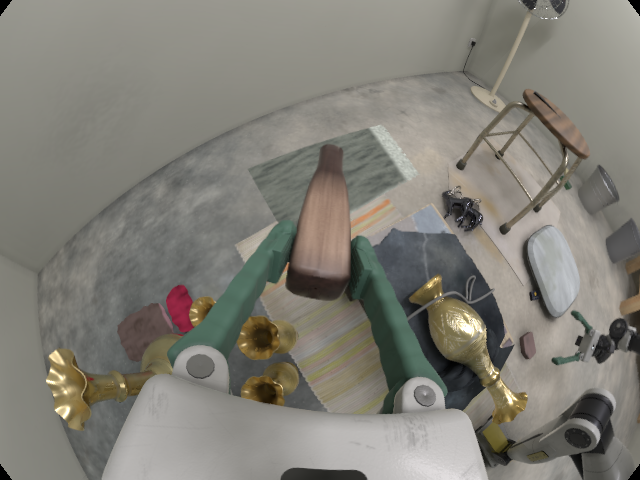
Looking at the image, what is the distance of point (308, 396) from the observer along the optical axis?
0.545 meters

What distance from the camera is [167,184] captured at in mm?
841

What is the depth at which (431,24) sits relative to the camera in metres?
0.877

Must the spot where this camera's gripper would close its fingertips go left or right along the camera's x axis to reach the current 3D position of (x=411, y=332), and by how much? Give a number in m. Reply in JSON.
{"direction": "right", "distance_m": 0.042}

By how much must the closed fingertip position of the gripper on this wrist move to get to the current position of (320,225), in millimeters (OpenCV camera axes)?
(0, -17, -6)

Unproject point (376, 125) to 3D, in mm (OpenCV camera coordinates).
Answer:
(259, -525, 970)

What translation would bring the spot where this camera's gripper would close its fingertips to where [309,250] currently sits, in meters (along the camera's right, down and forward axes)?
(-0.007, 0.001, -0.025)

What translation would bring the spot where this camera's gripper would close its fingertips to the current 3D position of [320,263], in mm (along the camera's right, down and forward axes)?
(0, 8, -30)

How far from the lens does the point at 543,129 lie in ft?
3.551

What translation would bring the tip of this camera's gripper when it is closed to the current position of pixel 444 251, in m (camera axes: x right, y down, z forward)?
(0.226, 0.015, 0.211)

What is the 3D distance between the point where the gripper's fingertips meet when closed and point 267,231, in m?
0.590

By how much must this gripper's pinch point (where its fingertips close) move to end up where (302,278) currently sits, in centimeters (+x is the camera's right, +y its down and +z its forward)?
(-1.1, 1.8, -3.1)

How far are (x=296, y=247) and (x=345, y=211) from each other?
58 millimetres

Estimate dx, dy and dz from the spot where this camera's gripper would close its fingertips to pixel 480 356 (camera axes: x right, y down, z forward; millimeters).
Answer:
(227, 159, 74)

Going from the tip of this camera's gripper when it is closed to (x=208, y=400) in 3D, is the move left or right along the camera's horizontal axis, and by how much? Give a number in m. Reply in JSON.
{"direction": "left", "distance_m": 0.027}

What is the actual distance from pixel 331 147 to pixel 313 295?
194mm

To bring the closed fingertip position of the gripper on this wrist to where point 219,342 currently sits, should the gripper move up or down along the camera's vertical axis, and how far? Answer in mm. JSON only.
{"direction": "down", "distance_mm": 31}

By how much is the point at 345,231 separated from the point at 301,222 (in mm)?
33

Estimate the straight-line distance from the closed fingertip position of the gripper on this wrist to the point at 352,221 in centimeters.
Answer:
59.2

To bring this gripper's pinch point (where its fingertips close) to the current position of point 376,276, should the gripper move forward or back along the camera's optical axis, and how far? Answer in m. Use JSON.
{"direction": "back", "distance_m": 0.039}
